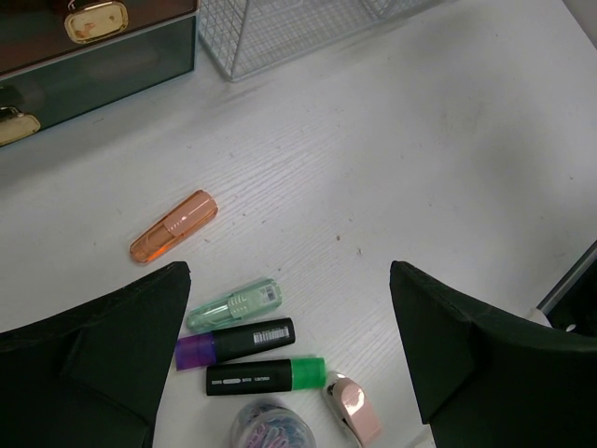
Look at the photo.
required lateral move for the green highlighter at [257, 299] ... left
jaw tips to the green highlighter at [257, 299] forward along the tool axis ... 0.08 m
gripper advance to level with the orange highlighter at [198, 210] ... 0.14 m
